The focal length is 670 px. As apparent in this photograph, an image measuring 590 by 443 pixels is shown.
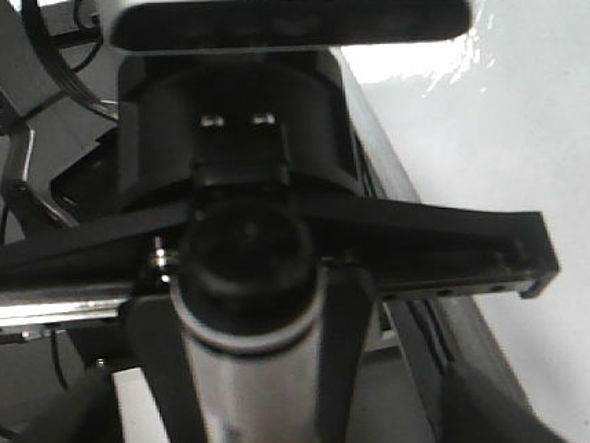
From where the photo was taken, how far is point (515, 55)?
1.281 feet

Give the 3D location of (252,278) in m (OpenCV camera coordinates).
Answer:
(-0.005, 0.007, 0.081)

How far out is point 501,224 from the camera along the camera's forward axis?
0.17 meters

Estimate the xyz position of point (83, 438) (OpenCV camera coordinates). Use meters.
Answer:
(-0.030, 0.031, 0.095)

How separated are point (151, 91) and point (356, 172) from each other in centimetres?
5.8

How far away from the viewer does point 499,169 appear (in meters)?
0.36

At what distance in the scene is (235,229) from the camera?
0.282ft

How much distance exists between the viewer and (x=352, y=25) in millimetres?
114

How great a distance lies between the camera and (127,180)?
0.17m

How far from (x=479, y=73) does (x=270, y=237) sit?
0.36 m

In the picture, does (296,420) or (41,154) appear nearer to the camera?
(296,420)

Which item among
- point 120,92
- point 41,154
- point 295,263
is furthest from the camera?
point 41,154

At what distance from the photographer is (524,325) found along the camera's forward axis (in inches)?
11.97

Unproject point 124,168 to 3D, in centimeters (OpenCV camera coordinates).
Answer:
(-4.3, -1.3, 17.1)

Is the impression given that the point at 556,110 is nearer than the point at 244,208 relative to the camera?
No

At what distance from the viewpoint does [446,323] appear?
33.6cm

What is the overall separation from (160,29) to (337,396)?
90mm

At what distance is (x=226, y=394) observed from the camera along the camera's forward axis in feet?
0.30

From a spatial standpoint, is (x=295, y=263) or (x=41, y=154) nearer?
(x=295, y=263)

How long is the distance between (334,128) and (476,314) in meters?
0.18

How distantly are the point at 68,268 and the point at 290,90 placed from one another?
71 millimetres

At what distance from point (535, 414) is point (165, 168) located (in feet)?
0.34

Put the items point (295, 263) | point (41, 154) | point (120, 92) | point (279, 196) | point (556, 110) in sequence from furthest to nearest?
point (41, 154), point (556, 110), point (120, 92), point (279, 196), point (295, 263)
